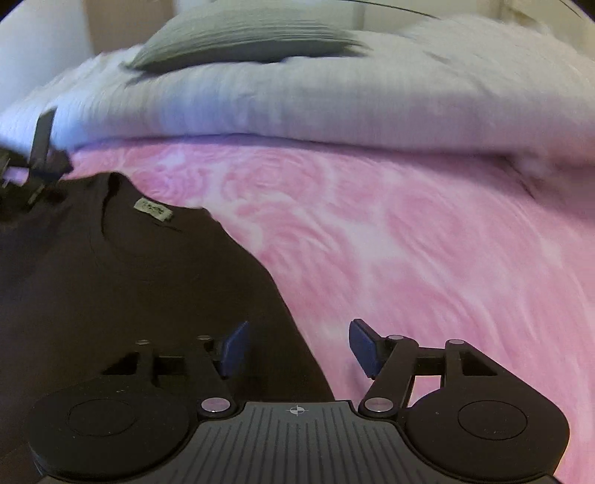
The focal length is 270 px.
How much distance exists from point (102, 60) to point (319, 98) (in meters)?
0.768

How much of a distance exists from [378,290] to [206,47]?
0.391 meters

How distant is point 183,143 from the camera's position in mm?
343

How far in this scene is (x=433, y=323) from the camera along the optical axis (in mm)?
186

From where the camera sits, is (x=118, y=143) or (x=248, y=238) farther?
(x=118, y=143)

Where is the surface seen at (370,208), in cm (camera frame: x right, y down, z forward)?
(7.3, -4.6, 26.0)

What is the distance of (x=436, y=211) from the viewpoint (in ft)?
0.849

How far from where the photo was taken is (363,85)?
266 mm

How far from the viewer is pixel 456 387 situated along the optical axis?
0.180 feet

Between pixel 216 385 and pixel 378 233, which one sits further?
pixel 378 233

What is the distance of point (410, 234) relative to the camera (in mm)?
240

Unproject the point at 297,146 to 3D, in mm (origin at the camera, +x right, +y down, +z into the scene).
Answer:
(3, -136, 327)

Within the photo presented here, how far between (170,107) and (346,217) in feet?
0.914

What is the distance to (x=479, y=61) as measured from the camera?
9.59 inches

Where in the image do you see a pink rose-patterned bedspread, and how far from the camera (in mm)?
[409, 242], 234 mm

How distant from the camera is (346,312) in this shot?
194 mm

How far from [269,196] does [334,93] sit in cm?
14.7
